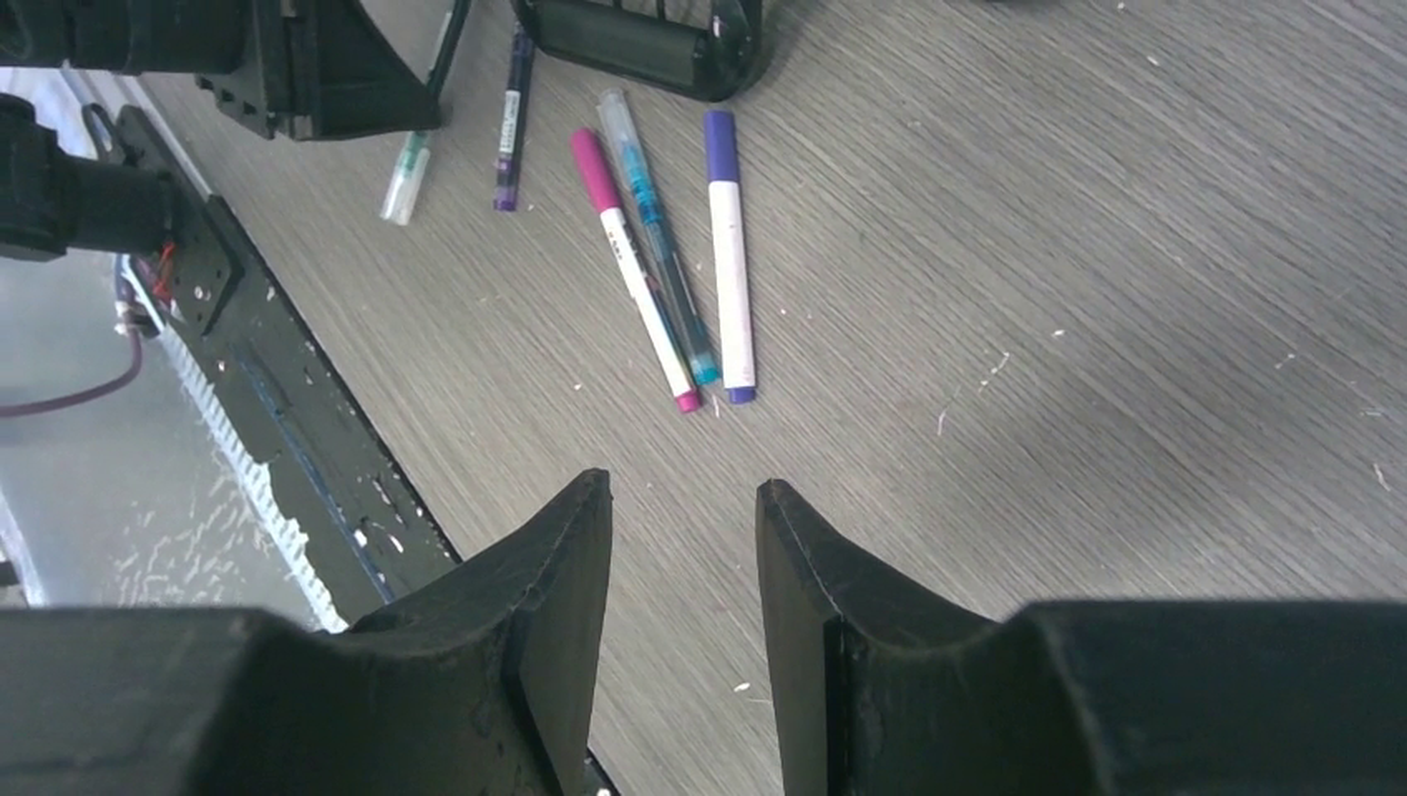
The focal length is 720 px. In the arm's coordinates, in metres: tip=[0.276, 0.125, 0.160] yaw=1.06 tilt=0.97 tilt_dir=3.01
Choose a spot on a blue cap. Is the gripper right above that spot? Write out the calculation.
Blue cap: at (720, 133)
Where the gripper would land: (867, 452)
Offset right in the picture ~ -0.058 m
Offset up in the picture ~ 0.132 m
Picture right, in the arm's axes = (cos(yaw), sin(yaw)) = (cos(1.06), sin(1.06)) = (0.489, 0.872)
Picture up, in the arm's axes = (-sin(yaw), cos(yaw)) = (-0.872, 0.489)
Move = offset right * picture right + offset up * picture up = -0.058 * (0.489, 0.872) + 0.132 * (-0.872, 0.489) = (-0.143, 0.014) m
New position = tip + move = (0.276, 0.125) + (-0.143, 0.014) = (0.133, 0.139) m
Distance to move = sqrt((-0.143)**2 + 0.014**2) = 0.144 m
Lined up (within 0.02 m)? 0.144 >= 0.02, so no
